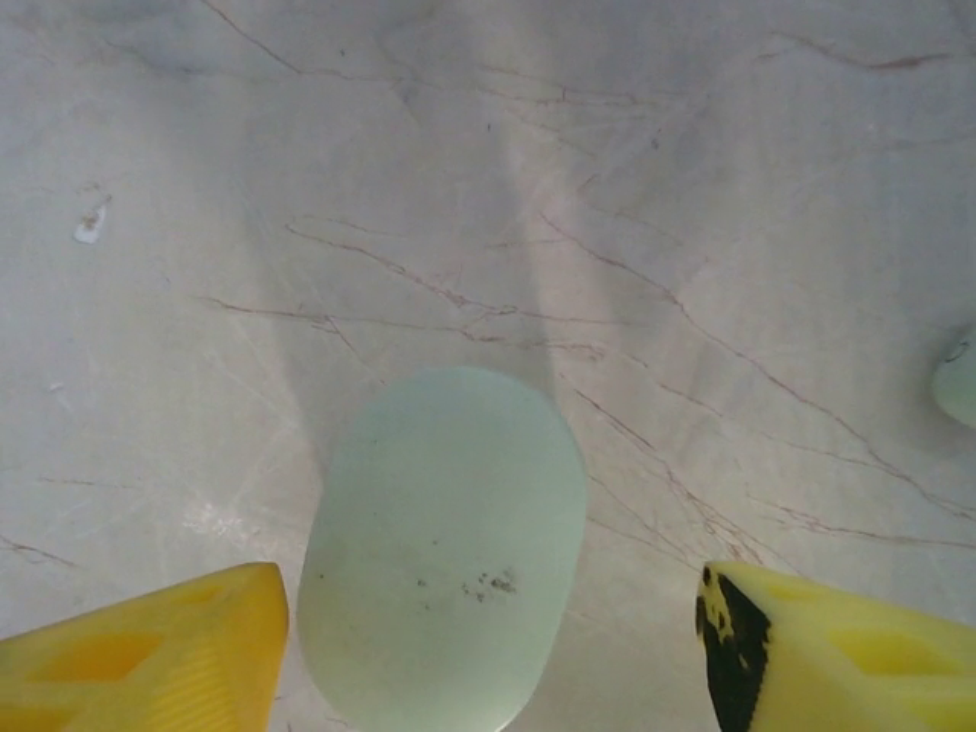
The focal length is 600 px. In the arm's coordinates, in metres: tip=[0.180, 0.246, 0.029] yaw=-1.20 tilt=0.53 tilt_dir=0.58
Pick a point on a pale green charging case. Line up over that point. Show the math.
Pale green charging case: pixel (443, 542)
Where the gripper would land: (490, 594)
Offset right in the image ≈ -0.006 m
Offset up in the image ≈ 0.010 m
Image right, in the arm's axes = (cos(yaw), sin(yaw)) = (cos(-1.20), sin(-1.20)) = (0.362, -0.932)
Image up, in the arm's axes = (-sin(yaw), cos(yaw)) = (0.932, 0.362)
Move = offset right × image right + offset up × image up = -0.006 × (0.362, -0.932) + 0.010 × (0.932, 0.362) = (0.007, 0.009) m
New position = tip + move = (0.180, 0.246) + (0.007, 0.009) = (0.187, 0.255) m
Distance to move = √(0.007² + 0.009²) = 0.011 m
Already lined up (within 0.02 m)? 0.011 < 0.02, so yes
